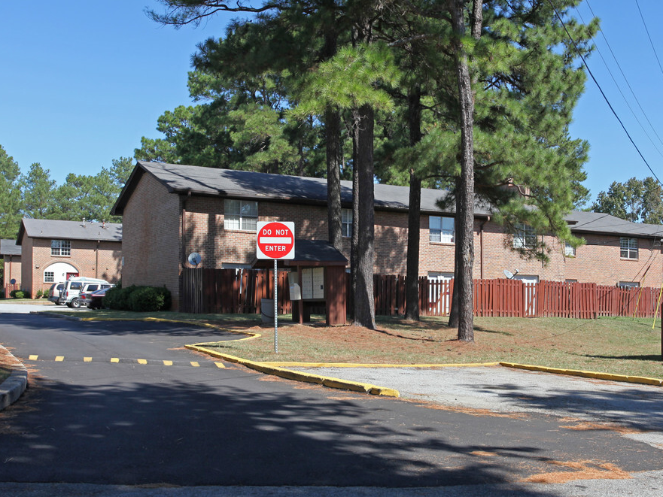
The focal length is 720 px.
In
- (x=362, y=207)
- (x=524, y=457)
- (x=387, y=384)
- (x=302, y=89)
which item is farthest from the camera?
(x=362, y=207)

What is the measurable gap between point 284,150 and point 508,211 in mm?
27829

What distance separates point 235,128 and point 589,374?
4340 cm

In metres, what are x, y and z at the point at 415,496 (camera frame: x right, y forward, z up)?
(0.59, 5.07, -1.75)

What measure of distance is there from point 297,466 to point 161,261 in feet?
93.6

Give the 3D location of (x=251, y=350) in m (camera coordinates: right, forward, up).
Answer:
(-1.66, 15.20, -2.12)

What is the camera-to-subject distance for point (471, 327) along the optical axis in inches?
761

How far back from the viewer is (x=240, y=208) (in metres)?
32.7

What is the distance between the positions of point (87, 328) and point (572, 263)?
2938cm

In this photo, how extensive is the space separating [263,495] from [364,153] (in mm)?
16961

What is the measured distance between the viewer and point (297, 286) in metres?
21.4

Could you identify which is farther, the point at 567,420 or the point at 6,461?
the point at 567,420

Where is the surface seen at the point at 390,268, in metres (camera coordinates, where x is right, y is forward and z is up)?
(2.95, 35.67, -0.97)

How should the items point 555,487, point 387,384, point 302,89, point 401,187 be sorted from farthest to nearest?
1. point 401,187
2. point 302,89
3. point 387,384
4. point 555,487

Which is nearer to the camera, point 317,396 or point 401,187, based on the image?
point 317,396

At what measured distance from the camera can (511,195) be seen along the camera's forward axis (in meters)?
23.8

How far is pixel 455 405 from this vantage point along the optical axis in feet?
30.7

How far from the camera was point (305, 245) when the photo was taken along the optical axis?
2159 centimetres

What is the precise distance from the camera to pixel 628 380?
12301mm

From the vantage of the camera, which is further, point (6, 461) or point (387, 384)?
point (387, 384)

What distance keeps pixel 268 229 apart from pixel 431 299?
18464mm

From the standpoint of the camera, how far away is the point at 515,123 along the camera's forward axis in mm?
22941

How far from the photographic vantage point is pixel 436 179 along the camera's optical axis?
998 inches
